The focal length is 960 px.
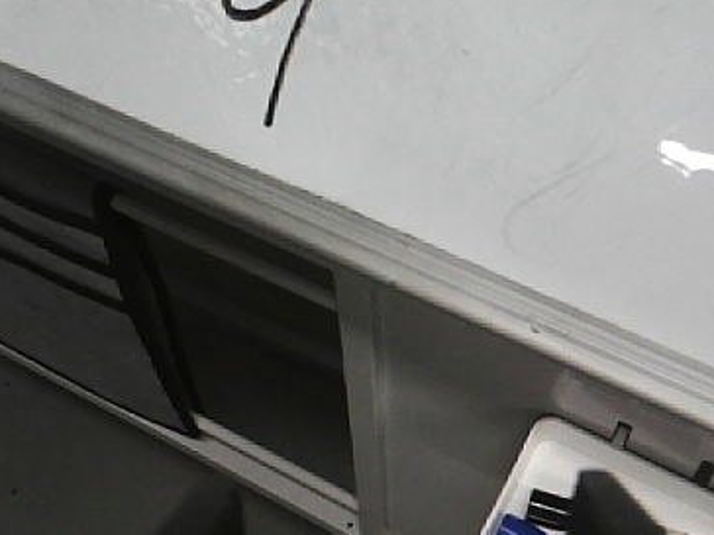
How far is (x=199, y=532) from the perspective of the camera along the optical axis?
11.1 centimetres

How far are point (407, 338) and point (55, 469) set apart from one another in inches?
34.74

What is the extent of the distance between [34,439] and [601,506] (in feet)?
4.076

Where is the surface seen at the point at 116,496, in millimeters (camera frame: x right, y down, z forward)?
(-295, 283, 1204)

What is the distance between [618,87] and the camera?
0.310 metres

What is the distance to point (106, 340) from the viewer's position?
0.672m

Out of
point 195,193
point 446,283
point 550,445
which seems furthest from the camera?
point 550,445

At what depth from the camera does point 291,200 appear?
36.7 cm

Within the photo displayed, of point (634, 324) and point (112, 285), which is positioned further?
point (112, 285)

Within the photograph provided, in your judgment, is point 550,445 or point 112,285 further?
point 112,285

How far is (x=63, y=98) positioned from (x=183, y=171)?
64 millimetres

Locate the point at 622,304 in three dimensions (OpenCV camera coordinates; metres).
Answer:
(0.090, 0.013, 0.322)

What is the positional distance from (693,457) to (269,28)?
0.262 metres

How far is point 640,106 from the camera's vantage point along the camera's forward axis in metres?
0.308

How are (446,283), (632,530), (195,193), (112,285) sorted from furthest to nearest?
(112,285)
(195,193)
(446,283)
(632,530)

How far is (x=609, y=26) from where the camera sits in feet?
1.010

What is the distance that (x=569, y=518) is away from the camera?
11.7 cm

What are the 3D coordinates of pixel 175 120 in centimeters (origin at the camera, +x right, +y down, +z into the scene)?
(-7.1, -5.8, 38.5)

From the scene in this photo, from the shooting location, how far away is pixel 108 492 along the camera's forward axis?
1.208 m

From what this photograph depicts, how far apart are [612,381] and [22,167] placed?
1.199ft

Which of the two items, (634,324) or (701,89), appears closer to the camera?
(701,89)

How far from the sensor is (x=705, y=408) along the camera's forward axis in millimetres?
311

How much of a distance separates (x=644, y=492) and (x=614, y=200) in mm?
190
